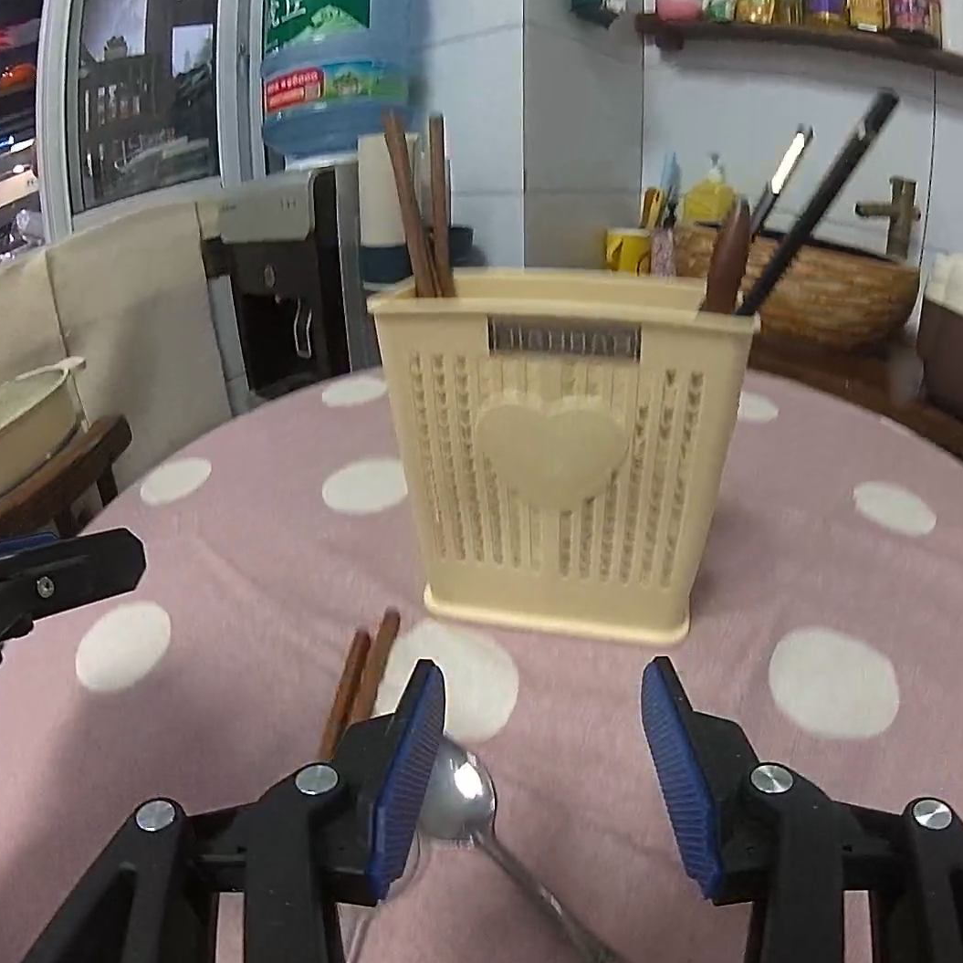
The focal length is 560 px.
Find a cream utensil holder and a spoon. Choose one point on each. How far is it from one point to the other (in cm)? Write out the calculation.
Cream utensil holder: at (564, 408), depth ≈ 19.8 cm
Spoon: at (457, 811), depth ≈ 18.7 cm
Gap across the image ≈ 15.2 cm
Depth gap = 19.8 - 18.7 = 1.1 cm
Straight-line distance = sqrt(gap across the image^2 + depth gap^2) = sqrt(15.2^2 + 1.1^2) = 15.2 cm
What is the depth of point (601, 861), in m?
0.17
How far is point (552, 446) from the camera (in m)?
0.21
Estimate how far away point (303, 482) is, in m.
0.39
